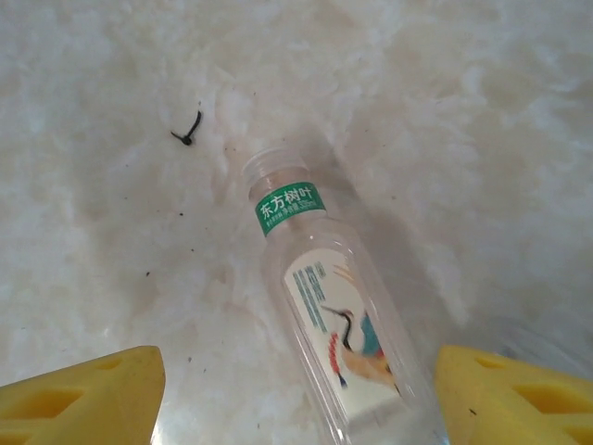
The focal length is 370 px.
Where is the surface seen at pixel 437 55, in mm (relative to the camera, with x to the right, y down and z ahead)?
(107, -130, 275)

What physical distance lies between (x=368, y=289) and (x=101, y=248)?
19.6 centimetres

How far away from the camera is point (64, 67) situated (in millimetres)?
317

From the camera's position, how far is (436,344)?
0.218 m

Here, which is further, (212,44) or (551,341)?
(212,44)

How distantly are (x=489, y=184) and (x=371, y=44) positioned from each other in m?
0.142

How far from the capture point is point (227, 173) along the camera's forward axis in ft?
0.879

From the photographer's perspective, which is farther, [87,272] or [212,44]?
[212,44]

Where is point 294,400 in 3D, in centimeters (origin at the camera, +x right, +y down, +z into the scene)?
(-0.2, 10.5, 21.9)

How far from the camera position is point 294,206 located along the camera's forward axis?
201 mm

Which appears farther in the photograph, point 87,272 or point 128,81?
point 128,81

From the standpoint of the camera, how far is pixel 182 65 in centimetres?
30.2

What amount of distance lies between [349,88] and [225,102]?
0.318 feet

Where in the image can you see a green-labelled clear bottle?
[324, 307]

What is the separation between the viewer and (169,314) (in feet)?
0.797

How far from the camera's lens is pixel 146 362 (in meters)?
0.085

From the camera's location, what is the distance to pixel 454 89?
26.5 cm
